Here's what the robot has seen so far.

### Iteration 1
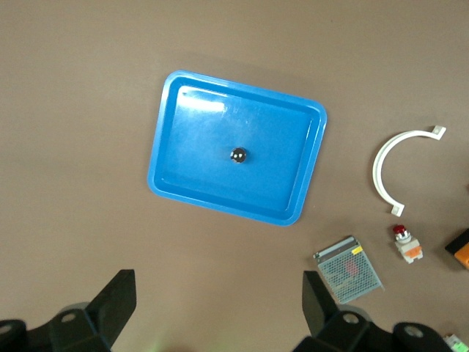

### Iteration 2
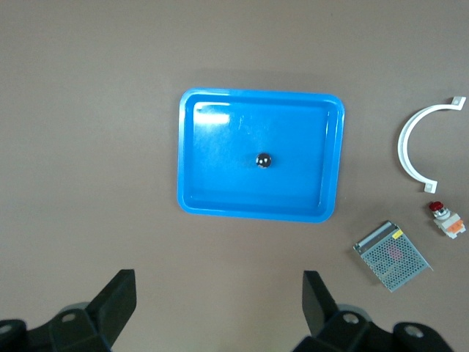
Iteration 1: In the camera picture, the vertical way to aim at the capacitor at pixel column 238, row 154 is up.
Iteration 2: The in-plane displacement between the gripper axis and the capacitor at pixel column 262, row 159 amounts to 0.06 metres right and 0.07 metres up.
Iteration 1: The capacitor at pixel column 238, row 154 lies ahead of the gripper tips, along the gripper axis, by 0.41 metres.
